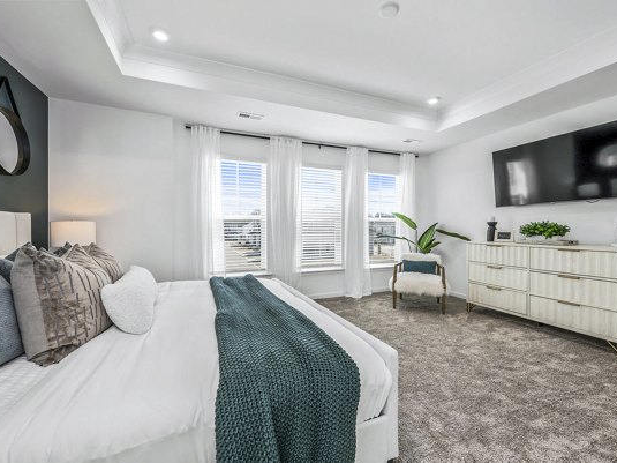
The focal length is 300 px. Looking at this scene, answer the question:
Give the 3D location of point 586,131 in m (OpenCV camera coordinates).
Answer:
(2.88, -1.04, 3.03)

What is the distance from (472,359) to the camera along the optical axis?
8.22 feet

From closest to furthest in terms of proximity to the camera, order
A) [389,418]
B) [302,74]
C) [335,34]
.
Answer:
[389,418] < [335,34] < [302,74]

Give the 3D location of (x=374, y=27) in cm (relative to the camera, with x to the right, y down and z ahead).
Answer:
(51, -159, 231)

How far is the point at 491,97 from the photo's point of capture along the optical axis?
3.29m

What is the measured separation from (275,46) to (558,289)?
364 cm

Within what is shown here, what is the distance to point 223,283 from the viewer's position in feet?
8.32

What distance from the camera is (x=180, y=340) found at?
139 centimetres

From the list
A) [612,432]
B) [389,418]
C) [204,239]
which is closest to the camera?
[389,418]

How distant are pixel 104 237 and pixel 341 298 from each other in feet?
10.5

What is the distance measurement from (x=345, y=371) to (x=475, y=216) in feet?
13.5

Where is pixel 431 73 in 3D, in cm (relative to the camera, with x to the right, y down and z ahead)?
(125, -159, 297)

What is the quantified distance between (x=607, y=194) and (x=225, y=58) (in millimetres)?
3956

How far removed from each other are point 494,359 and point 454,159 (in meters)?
3.29

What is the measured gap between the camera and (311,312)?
1.80 m

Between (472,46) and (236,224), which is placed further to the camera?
(236,224)

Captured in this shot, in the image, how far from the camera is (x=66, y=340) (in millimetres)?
1332

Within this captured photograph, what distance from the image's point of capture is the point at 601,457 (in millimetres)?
1437

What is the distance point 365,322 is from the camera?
3463mm

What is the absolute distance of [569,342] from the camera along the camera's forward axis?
112 inches

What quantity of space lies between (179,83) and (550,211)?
4333 millimetres

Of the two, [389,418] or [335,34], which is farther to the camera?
[335,34]

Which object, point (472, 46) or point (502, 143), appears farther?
point (502, 143)
